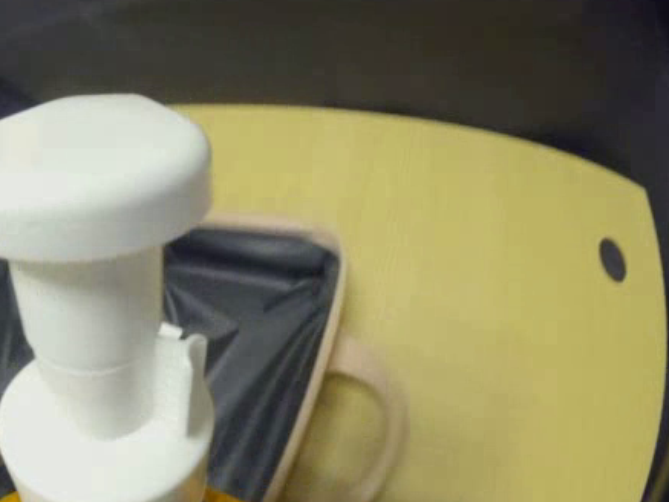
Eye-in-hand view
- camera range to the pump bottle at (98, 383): 7 cm
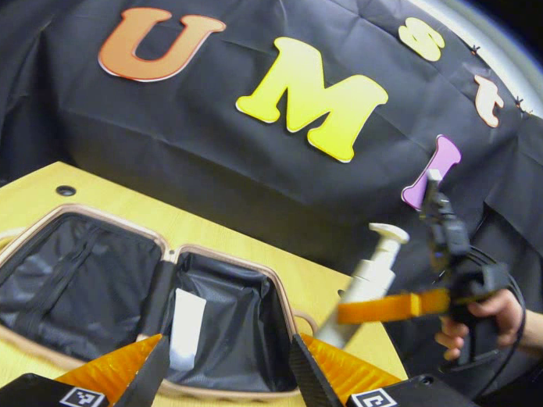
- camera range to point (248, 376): 27 cm
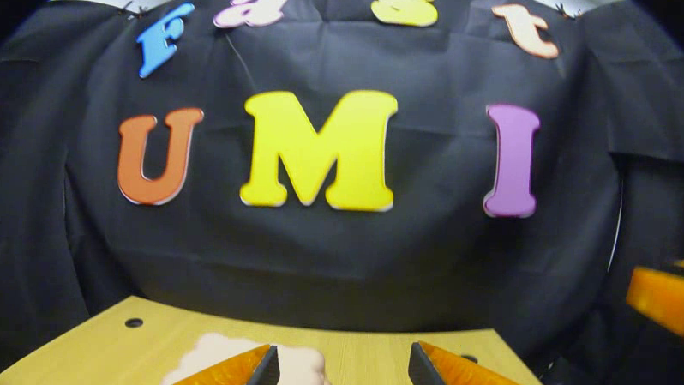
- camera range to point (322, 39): 51 cm
